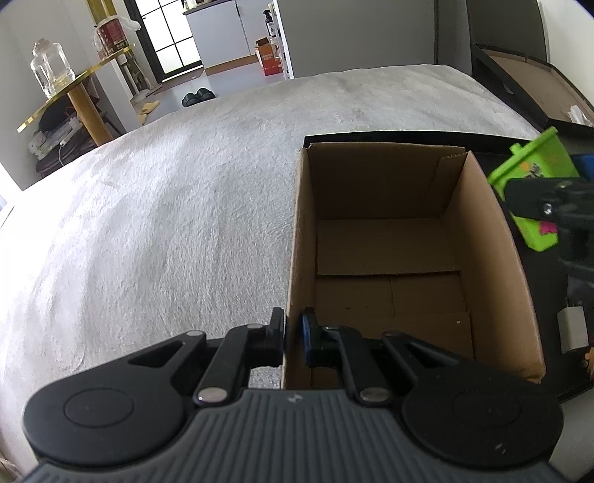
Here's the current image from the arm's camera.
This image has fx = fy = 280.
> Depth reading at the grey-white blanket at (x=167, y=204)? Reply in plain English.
From the viewpoint of this photo, the grey-white blanket at (x=167, y=204) is 34.1 centimetres away.
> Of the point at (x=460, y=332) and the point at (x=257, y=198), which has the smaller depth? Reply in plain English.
In the depth comparison of the point at (x=460, y=332) and the point at (x=257, y=198), the closer one is the point at (x=460, y=332).
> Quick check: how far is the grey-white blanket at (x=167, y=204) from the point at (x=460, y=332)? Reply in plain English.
The vector from the grey-white blanket at (x=167, y=204) to the point at (x=460, y=332) has a length of 36.0 centimetres.
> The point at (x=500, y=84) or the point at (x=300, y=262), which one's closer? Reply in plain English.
The nearer to the camera, of the point at (x=300, y=262) and the point at (x=500, y=84), is the point at (x=300, y=262).
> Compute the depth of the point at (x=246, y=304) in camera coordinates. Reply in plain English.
The depth at the point at (x=246, y=304) is 23.4 centimetres.
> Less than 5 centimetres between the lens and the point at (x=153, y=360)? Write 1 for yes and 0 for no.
0
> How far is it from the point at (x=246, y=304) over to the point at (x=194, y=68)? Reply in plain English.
From the point at (x=246, y=304) to the point at (x=194, y=68) it is 287.7 centimetres.
